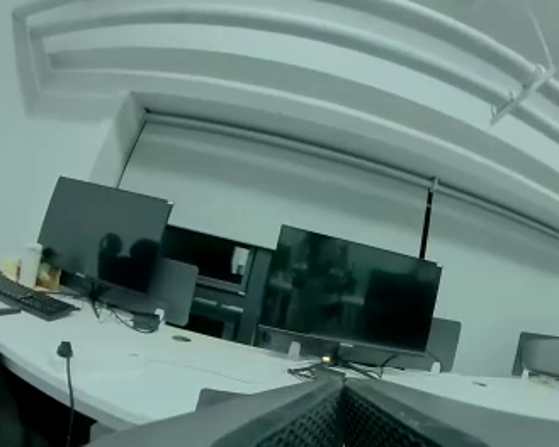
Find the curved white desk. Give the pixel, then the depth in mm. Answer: 179,369, 583 millimetres
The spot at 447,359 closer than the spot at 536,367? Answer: No
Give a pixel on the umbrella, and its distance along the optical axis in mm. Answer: Not in frame
